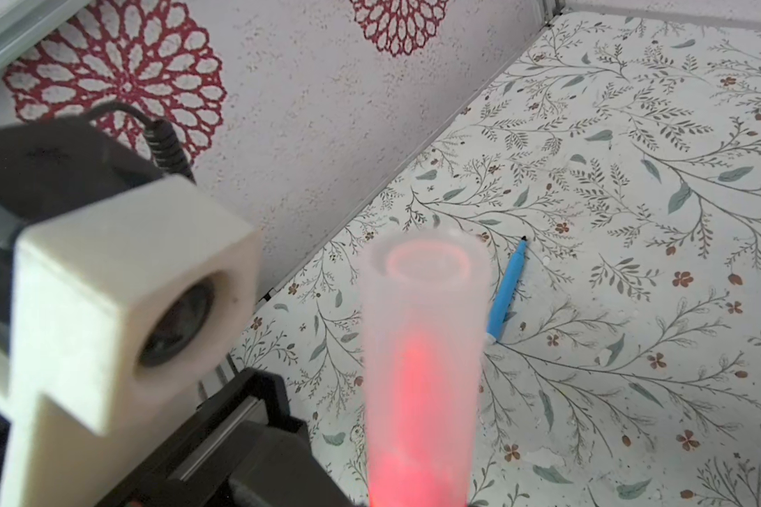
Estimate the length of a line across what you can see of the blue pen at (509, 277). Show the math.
True size ~ 12.0 cm
Opposite edges: (489, 343), (523, 236)
Size in pixels = sqrt((523 - 489)**2 + (343 - 236)**2) = 112 px
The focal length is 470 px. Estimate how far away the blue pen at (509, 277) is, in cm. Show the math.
Distance = focal length * true size / size in pixels = 470 * 12.0 / 112 = 50.4 cm
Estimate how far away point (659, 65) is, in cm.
58.6
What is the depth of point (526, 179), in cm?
56.8
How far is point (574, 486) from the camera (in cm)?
36.1
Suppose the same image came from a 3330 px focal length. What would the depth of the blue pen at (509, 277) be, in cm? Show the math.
Distance = focal length * true size / size in pixels = 3330 * 12.0 / 112 = 356.8 cm
